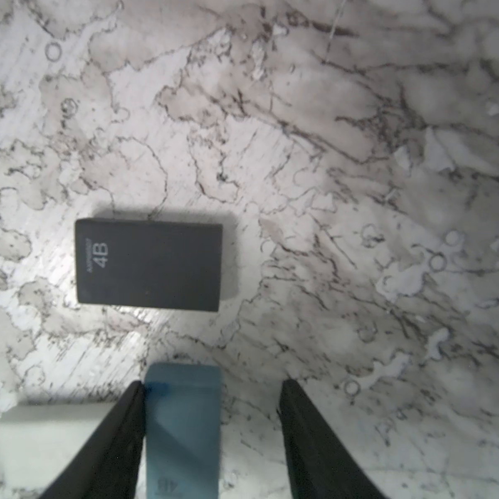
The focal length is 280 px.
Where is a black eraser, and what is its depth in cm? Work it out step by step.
Location: (149, 264)
Opposite edges: (74, 260), (221, 267)
Size in the image = √((221 − 74)² + (267 − 260)²) = 147 px
Real size ≈ 4.6 cm
Distance from the camera = focal length × real size / size in the image = 280 × 4.6 / 147 = 8.8 cm
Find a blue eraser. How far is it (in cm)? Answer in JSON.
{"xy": [184, 423], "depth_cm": 8.8}
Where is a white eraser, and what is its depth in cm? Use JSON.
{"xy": [50, 436], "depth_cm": 9.9}
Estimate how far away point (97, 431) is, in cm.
7.2
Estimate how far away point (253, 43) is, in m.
0.086
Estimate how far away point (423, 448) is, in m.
0.101
